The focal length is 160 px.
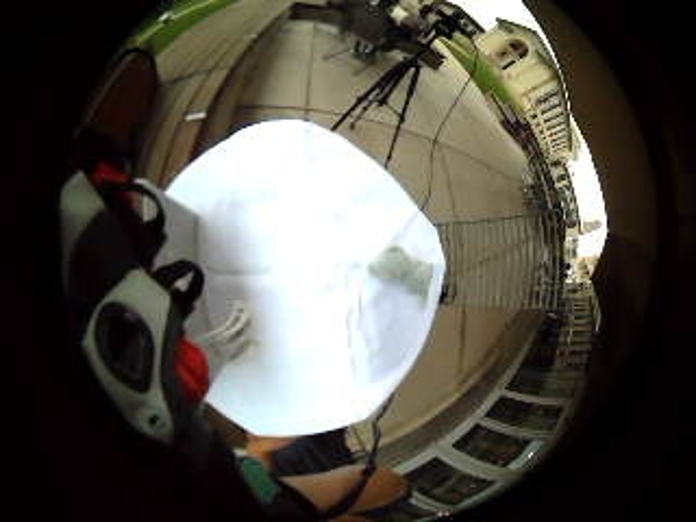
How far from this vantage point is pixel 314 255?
1.135 ft

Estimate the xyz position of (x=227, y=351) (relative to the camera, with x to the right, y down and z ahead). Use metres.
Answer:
(-0.271, 0.215, 0.257)

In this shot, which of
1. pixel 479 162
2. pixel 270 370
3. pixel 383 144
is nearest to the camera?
pixel 270 370

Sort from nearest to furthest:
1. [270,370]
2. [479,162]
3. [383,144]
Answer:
[270,370] < [383,144] < [479,162]

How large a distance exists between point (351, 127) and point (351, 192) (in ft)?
5.011

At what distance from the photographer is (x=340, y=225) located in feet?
1.225

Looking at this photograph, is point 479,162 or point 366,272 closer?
point 366,272

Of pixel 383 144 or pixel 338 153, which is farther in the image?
pixel 383 144

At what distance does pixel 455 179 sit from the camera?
81.92 inches

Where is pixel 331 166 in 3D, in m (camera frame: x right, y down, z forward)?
(-0.053, -0.208, 0.373)

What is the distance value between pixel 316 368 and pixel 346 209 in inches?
14.87

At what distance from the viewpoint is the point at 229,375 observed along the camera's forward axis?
247 mm

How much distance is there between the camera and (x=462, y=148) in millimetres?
2301

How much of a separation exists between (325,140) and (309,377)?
0.580m

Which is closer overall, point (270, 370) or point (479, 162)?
point (270, 370)

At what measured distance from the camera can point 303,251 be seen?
0.338 m

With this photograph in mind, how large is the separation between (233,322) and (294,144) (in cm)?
42.6

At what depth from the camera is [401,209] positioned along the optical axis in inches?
17.38

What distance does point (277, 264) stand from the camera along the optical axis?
31.7 centimetres

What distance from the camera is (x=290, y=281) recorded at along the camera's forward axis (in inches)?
12.73

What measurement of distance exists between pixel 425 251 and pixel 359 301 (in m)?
0.248

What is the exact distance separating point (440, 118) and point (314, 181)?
3293mm

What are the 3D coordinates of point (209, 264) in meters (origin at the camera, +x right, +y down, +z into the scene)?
(-0.296, 0.027, 0.267)
